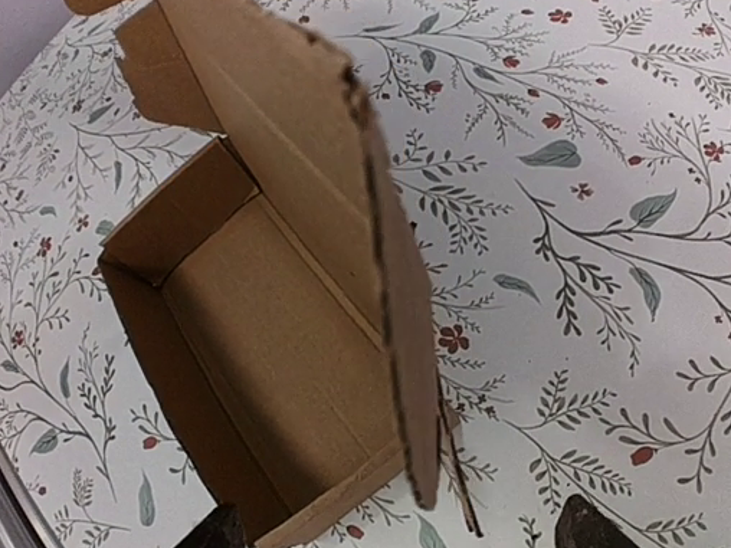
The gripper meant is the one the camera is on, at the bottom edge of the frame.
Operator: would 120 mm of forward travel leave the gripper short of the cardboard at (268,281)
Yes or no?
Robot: Yes.
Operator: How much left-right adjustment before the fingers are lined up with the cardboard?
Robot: Left 68 mm.
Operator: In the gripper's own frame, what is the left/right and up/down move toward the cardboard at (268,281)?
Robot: Left 68 mm and down 25 mm.
